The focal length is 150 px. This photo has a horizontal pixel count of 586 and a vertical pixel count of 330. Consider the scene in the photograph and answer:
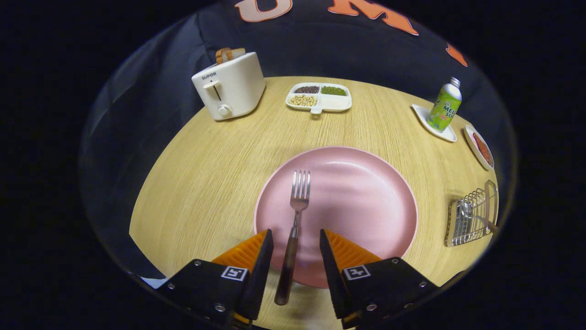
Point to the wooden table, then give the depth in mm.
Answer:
[206, 174], 243 mm

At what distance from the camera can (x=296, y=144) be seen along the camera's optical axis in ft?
0.86

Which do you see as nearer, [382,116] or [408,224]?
[408,224]

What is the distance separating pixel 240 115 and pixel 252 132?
72 mm

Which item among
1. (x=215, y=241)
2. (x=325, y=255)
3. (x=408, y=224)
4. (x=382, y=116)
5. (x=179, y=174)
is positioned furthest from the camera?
(x=382, y=116)

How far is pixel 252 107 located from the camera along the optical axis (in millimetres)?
311

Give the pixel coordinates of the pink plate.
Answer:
[366,206]

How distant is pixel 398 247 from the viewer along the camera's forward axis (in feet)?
0.43

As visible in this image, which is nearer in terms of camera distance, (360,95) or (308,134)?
(308,134)

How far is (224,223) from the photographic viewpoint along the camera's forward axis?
0.19 metres

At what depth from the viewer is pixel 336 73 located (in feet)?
1.57

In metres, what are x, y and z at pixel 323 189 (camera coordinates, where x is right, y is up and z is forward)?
(0.037, -0.029, 0.200)

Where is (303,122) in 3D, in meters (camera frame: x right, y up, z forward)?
(0.014, 0.113, 0.292)

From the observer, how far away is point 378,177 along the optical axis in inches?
7.69

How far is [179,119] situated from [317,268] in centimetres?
94.1

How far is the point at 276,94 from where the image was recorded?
378 millimetres

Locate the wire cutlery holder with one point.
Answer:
(471,215)

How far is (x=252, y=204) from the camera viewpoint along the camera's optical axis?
8.00 inches

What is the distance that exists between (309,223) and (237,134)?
0.812ft

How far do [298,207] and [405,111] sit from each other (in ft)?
1.30
